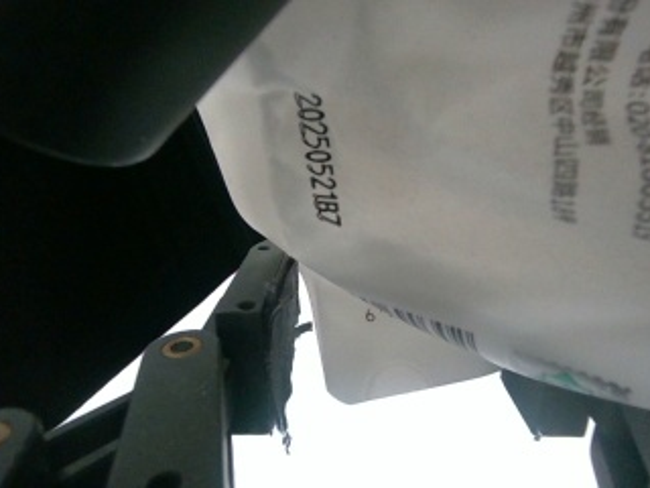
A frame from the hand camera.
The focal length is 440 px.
- which farther the spot at column 169, row 425 or the spot at column 252, row 320: spot at column 252, row 320
- distance from the spot at column 179, row 452 to the spot at column 252, row 320 (m): 0.03
- the spot at column 78, row 436 depth from viewpoint (m): 0.07
- the spot at column 200, row 423 to the spot at column 78, row 436 straight line (m): 0.02
- camera-to-spot at column 200, row 423 distance (m): 0.06
